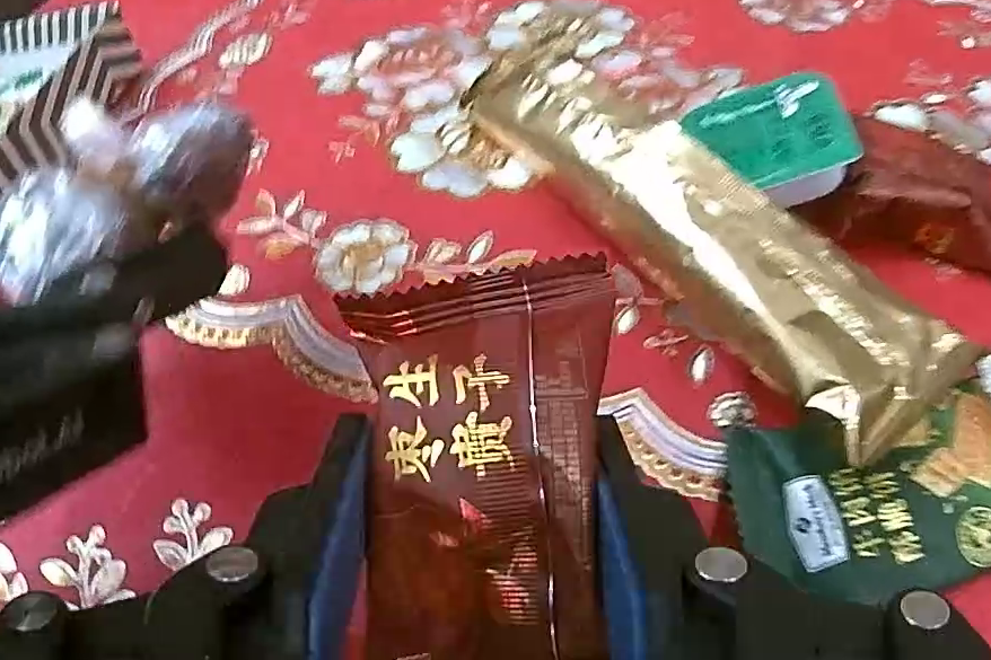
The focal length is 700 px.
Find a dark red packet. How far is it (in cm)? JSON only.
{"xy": [935, 188], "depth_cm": 15.9}
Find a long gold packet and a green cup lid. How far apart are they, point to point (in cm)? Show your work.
Long gold packet: at (722, 256), depth ~ 15.0 cm
Green cup lid: at (775, 131), depth ~ 16.9 cm
Gap in the image plane ~ 4.0 cm
Depth gap = 16.9 - 15.0 = 1.9 cm
Total distance = sqrt(gap in the image plane**2 + depth gap**2) = sqrt(4.0**2 + 1.9**2) = 4.4 cm
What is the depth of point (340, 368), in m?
0.176
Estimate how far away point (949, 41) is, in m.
0.233
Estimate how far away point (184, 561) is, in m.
0.144
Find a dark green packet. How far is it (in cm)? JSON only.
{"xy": [877, 503], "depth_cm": 12.1}
